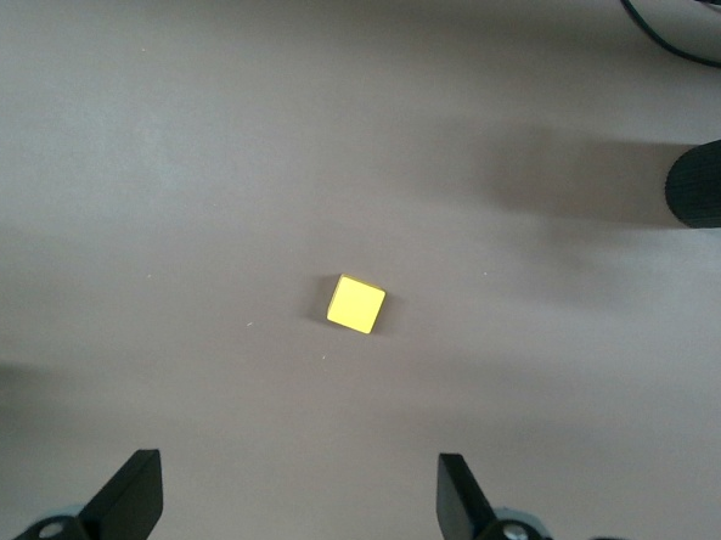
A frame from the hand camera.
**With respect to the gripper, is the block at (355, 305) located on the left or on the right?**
right

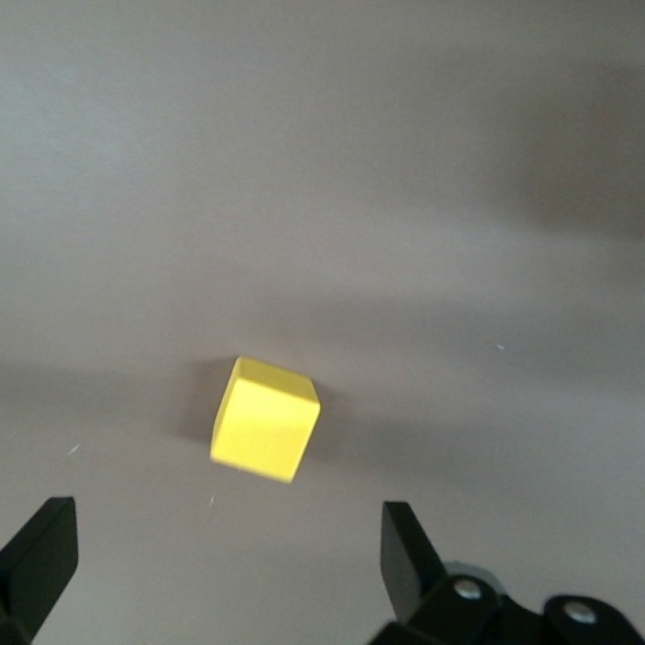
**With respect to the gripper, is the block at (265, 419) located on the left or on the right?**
right

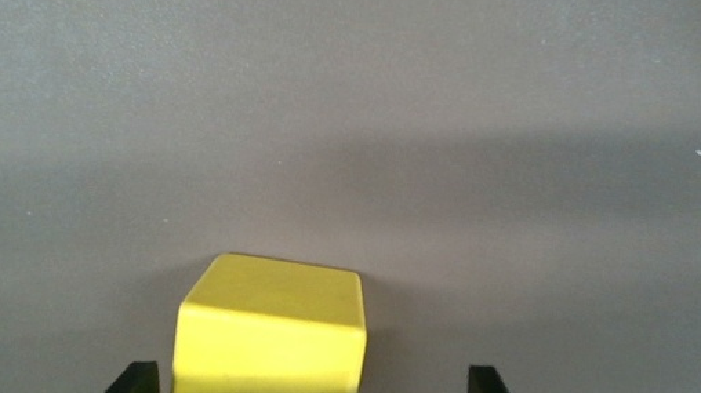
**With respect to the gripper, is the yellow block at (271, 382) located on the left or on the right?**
left

